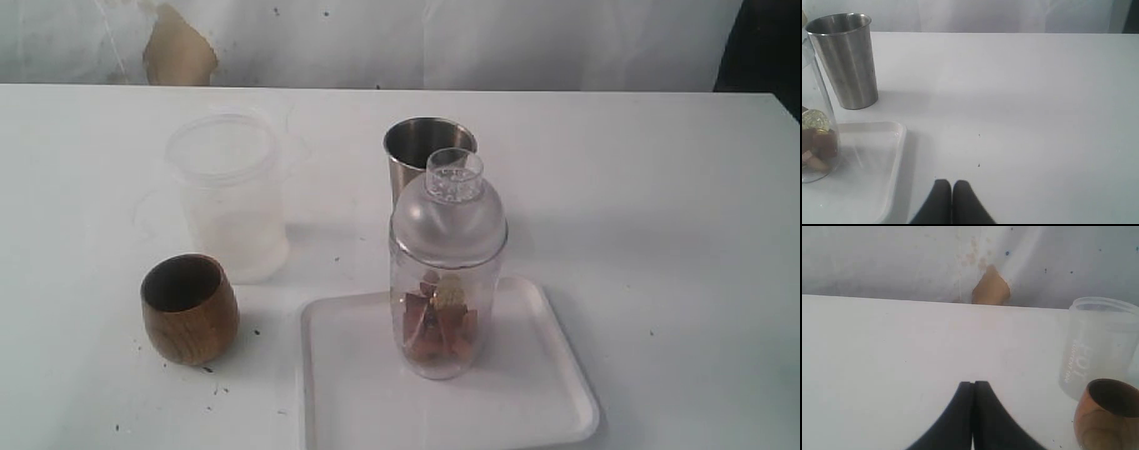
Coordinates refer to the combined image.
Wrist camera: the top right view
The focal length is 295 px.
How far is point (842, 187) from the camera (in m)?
0.339
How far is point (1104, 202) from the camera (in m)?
0.301
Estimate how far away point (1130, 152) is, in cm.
35.7
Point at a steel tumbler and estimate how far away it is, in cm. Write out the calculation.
Position in the image: (846, 59)
Opposite edges: (837, 13), (846, 108)
Span in the image = √((846 - 837)² + (108 - 13)²) = 95 px
True span ≈ 14.3 cm
Distance = focal length × true span / span in the image = 295 × 14.3 / 95 = 44.4 cm
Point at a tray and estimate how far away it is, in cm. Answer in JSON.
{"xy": [870, 197], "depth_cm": 32.4}
